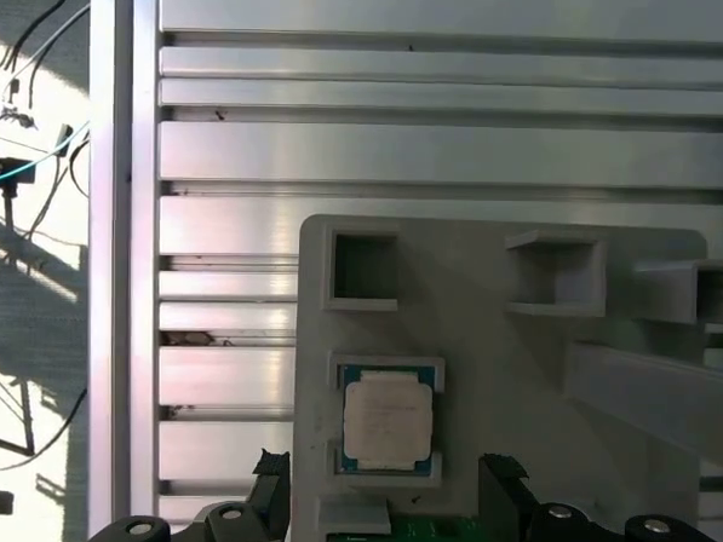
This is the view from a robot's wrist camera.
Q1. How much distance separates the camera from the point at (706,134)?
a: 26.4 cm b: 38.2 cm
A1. a: 26.4 cm

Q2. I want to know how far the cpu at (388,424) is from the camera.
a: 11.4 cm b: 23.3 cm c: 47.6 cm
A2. b: 23.3 cm

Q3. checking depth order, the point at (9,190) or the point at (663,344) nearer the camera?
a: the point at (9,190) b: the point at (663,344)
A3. b: the point at (663,344)

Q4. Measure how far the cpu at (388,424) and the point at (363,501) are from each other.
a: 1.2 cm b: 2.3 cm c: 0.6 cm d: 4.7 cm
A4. d: 4.7 cm

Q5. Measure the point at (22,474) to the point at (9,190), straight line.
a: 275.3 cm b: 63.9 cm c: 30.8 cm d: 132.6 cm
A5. b: 63.9 cm

